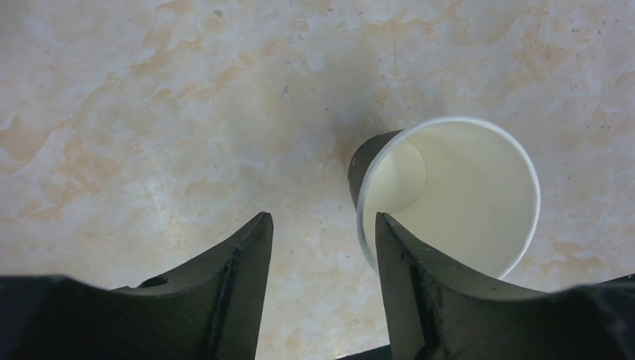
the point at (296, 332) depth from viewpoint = 274 millimeters.
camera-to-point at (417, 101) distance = 246 millimeters.
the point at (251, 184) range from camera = 247 millimeters.
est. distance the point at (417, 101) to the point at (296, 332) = 214 millimeters.
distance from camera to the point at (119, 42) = 221 millimeters.
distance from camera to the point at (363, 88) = 241 millimeters.
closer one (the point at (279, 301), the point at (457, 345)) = The point at (457, 345).
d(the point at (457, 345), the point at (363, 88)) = 204 millimeters.
